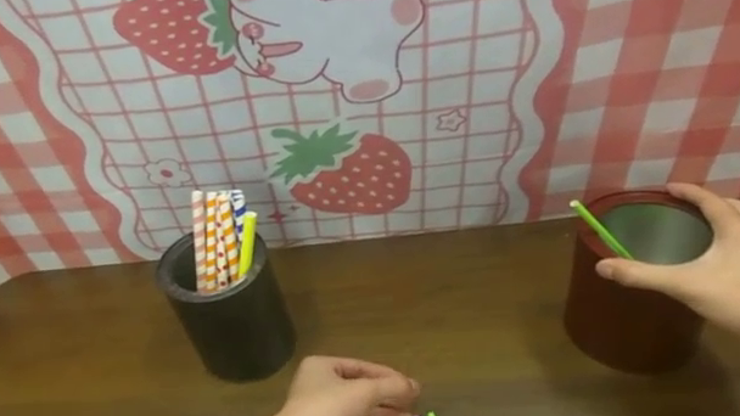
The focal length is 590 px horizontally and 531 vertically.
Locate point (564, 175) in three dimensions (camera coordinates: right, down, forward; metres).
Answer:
(0.197, -0.039, 0.660)

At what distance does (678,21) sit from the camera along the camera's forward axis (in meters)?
0.53

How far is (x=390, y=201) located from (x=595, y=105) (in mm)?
222

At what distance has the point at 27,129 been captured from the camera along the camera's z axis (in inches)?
21.13

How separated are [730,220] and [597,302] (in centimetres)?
13.4

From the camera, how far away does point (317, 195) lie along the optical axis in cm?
64.1

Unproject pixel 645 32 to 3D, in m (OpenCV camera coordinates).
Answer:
(0.228, -0.165, 0.538)

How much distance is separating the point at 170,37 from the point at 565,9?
1.067 ft

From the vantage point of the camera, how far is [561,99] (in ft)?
1.90

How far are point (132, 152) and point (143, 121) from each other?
4.9 cm

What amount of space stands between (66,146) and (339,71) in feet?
0.96

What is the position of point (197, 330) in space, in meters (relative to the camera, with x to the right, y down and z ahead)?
(-0.155, 0.122, 0.520)

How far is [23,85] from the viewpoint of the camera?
0.49 m

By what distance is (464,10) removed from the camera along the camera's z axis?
48.7 cm

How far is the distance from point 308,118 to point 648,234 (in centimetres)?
30.1

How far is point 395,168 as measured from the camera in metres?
0.62

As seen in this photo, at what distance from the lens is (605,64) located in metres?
0.56

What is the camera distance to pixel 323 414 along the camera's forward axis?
41.9cm
